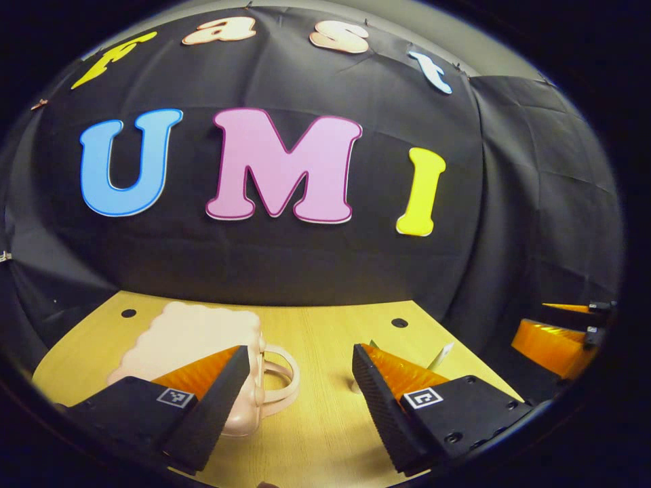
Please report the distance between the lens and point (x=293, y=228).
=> About 21.0 inches.
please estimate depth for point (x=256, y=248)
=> About 21.0 inches.
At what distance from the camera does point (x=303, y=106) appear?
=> About 17.5 inches.
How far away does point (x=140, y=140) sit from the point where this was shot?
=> About 12.9 inches.
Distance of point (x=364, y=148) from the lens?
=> About 20.5 inches.
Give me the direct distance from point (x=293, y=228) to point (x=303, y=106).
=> About 14.2 inches.
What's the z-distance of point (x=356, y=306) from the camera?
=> About 27.9 inches.
